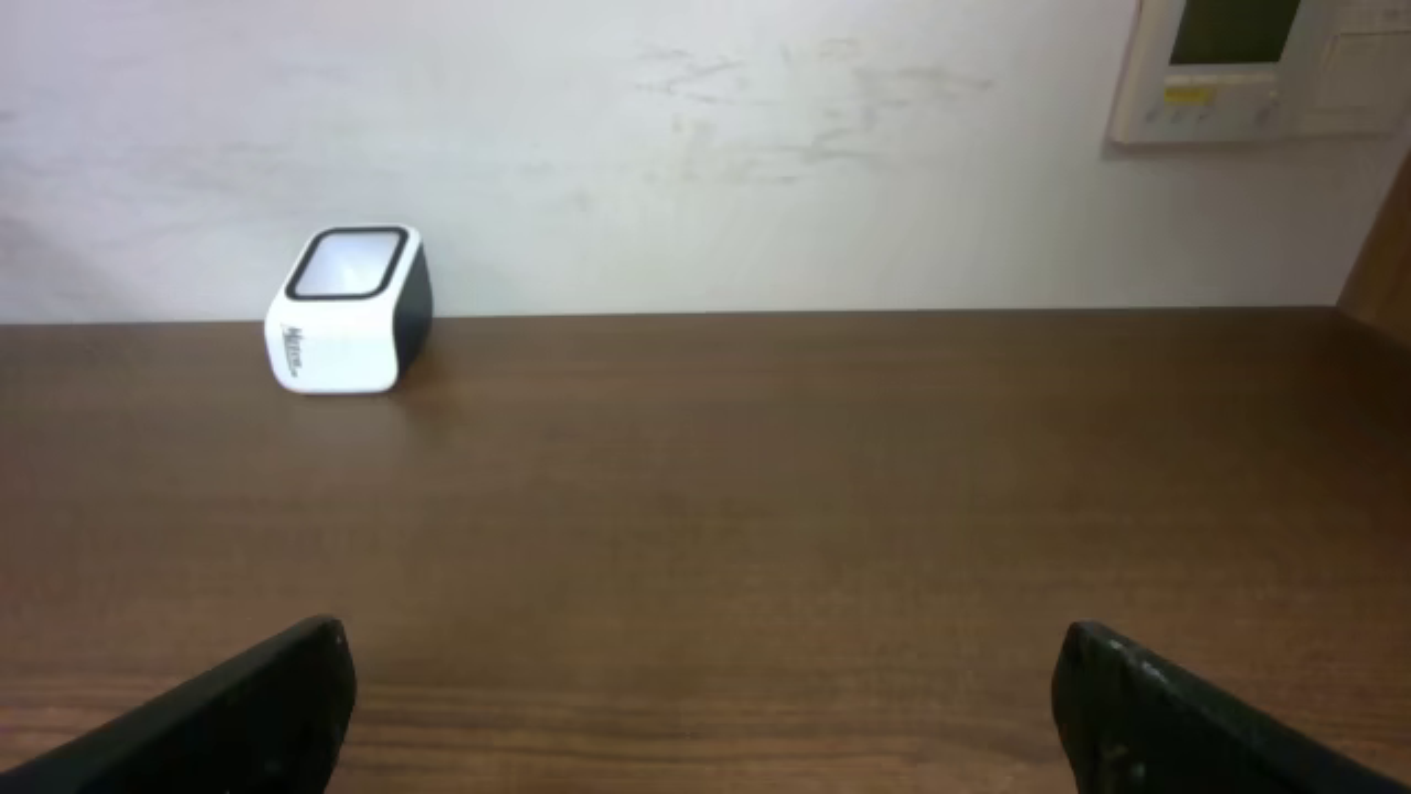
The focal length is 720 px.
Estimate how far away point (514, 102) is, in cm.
55.0
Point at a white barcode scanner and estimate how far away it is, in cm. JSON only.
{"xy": [349, 309], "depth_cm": 49.2}
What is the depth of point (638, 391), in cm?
51.2
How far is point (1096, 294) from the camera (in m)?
0.627
